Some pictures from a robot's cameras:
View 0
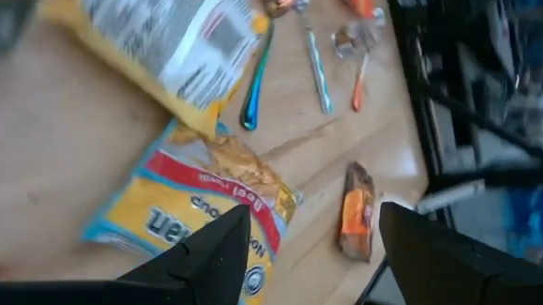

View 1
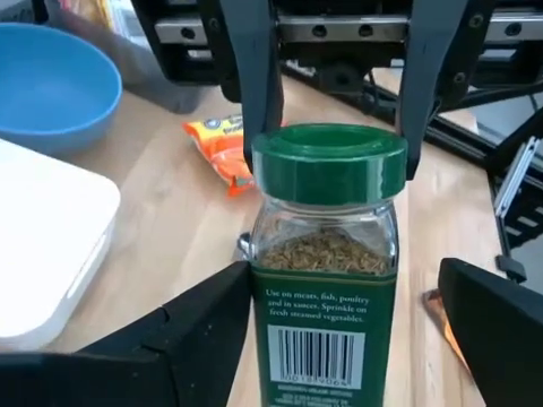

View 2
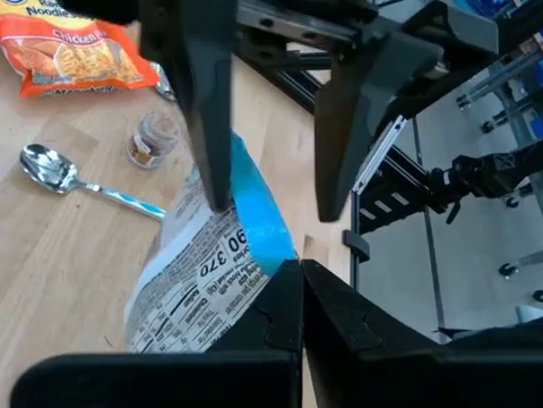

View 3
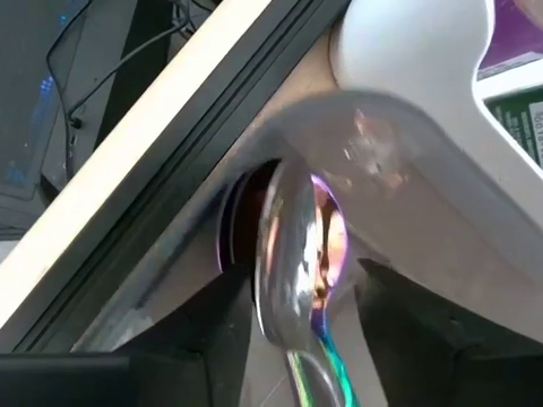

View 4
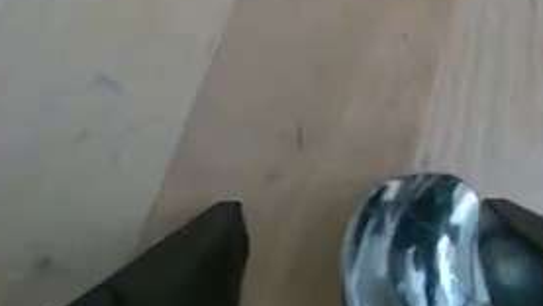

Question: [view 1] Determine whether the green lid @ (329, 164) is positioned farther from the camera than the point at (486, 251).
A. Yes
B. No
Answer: B

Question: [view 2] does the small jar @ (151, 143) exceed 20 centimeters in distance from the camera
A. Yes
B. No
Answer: A

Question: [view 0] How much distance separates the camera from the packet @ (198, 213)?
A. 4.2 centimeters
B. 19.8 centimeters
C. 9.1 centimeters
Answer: B

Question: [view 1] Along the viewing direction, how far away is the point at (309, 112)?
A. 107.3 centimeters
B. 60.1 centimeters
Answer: B

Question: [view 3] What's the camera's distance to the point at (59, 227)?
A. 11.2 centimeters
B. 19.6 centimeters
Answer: A

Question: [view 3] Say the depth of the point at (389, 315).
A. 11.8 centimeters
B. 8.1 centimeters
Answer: B

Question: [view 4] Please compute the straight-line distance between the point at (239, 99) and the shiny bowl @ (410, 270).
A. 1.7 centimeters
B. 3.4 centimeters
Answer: B

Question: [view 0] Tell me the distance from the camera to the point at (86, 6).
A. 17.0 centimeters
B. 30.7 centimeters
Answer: A

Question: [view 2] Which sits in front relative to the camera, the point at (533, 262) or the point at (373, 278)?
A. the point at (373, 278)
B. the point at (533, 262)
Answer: A

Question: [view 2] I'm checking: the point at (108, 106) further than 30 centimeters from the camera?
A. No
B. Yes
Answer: B

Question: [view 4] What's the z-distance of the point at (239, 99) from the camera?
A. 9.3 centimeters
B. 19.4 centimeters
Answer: A

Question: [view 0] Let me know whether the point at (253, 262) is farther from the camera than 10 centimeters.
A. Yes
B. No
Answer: A

